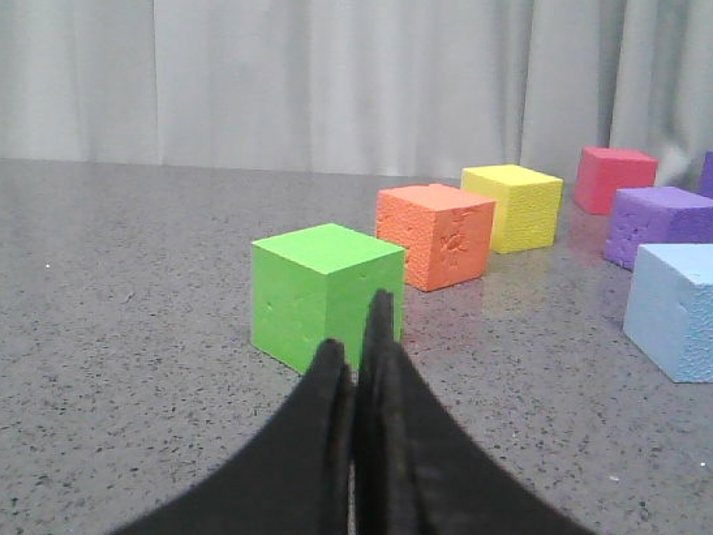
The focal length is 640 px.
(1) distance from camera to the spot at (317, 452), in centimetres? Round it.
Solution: about 8 cm
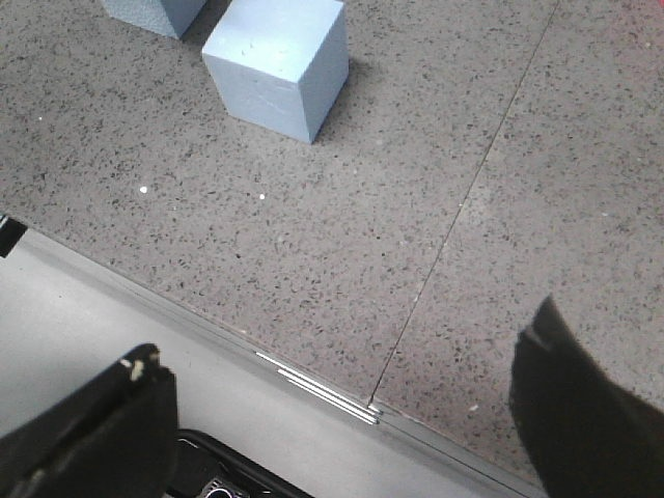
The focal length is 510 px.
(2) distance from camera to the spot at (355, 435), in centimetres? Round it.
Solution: about 107 cm
